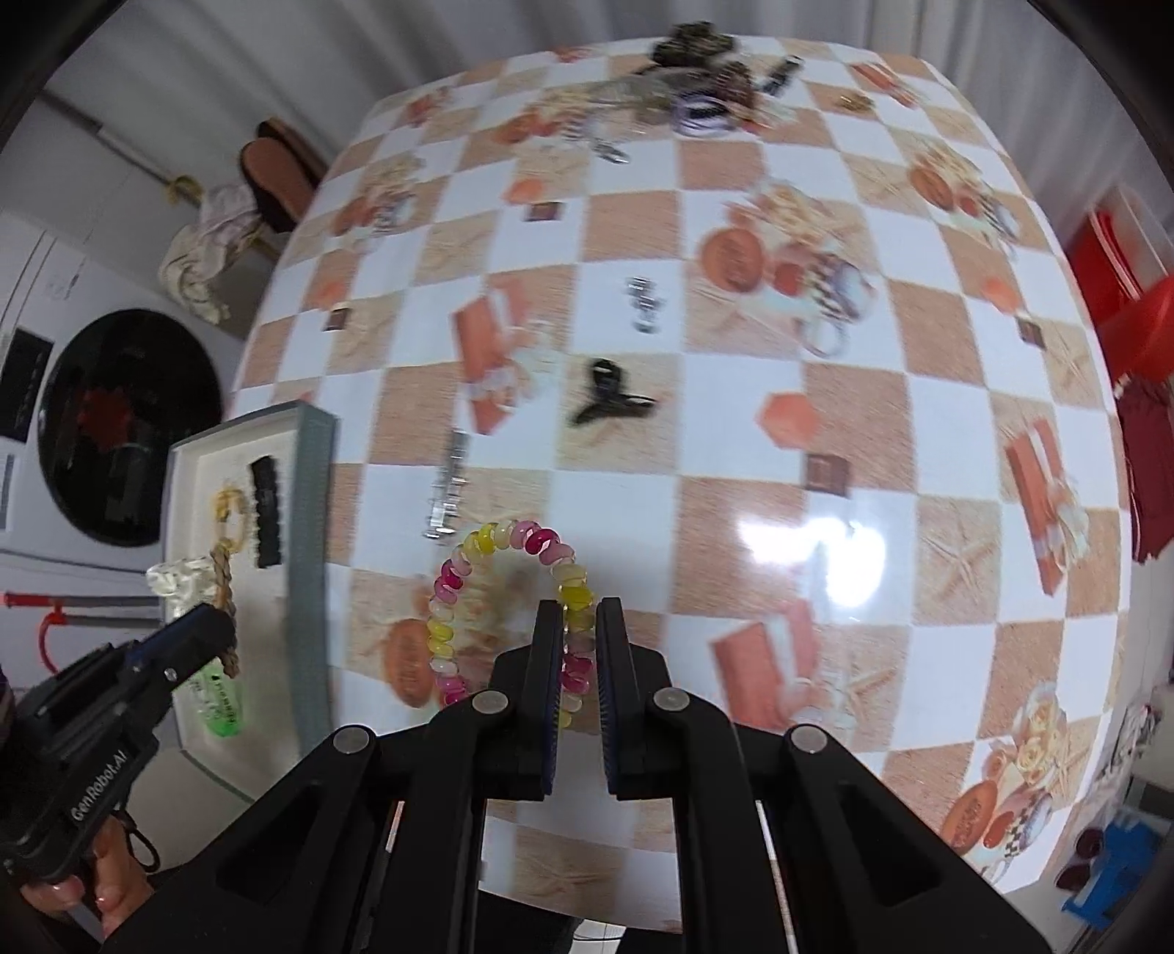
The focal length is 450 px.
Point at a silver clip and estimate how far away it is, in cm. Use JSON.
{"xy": [446, 492], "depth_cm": 24.8}
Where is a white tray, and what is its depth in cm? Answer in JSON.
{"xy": [287, 660], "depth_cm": 21.8}
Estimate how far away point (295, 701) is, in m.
0.214
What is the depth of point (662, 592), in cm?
20.9
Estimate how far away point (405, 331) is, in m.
0.279
